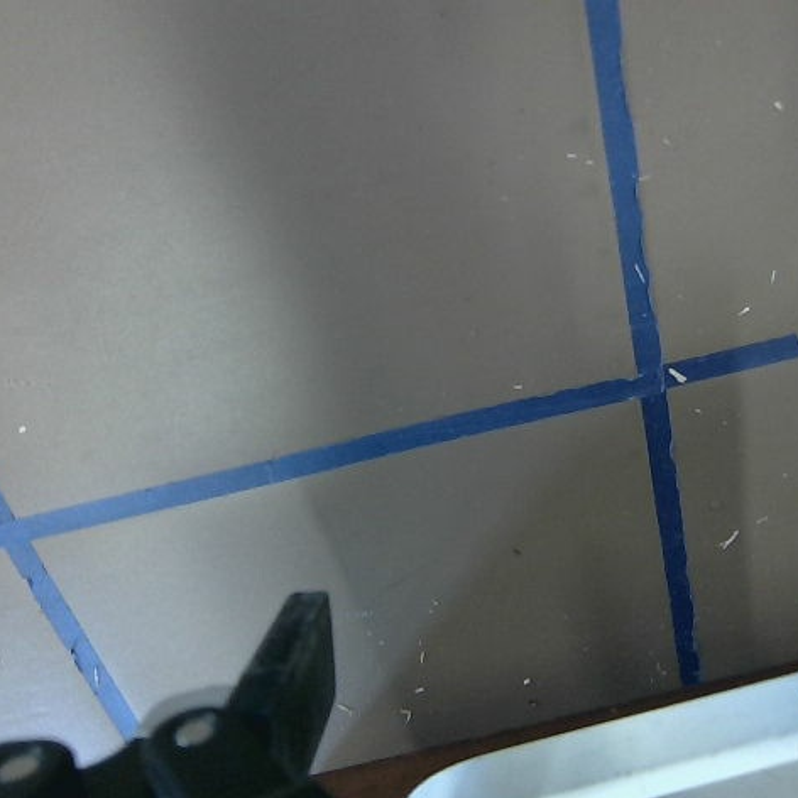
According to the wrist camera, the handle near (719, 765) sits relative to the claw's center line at 90 mm down.
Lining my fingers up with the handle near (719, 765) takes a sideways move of 52 mm to the right.
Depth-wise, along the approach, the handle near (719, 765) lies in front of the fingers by 70 mm.
